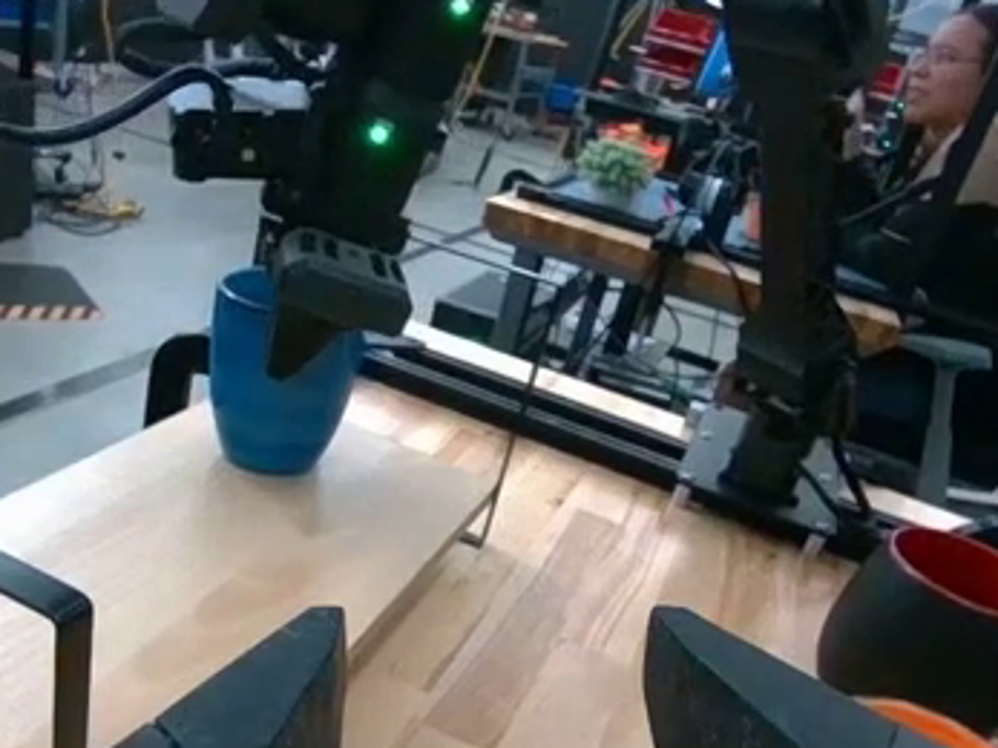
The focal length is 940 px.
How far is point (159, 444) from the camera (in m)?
0.548
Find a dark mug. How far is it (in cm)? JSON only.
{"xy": [939, 634], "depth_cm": 46.1}
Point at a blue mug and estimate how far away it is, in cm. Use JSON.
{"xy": [274, 412], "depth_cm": 52.5}
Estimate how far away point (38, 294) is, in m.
3.204
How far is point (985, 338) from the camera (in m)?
1.506
